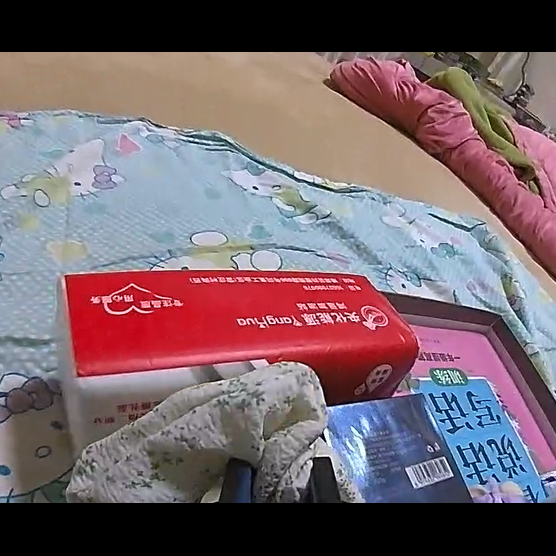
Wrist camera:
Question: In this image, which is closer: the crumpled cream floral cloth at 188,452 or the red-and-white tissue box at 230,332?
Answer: That would be the crumpled cream floral cloth.

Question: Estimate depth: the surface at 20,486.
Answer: It's 6.5 inches away.

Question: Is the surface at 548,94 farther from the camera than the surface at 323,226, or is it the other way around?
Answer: It would be the surface at 548,94.

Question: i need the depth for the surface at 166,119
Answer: Depth: 21.2 inches.

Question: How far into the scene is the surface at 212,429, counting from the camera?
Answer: 4.1 inches or so.

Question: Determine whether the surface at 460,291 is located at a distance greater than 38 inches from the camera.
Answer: no

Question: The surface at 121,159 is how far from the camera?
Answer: I'd say 16.8 inches.

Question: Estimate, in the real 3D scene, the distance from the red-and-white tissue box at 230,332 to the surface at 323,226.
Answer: About 12.4 inches, straight-line.

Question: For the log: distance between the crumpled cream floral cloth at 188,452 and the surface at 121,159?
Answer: My estimate is 15.4 inches.

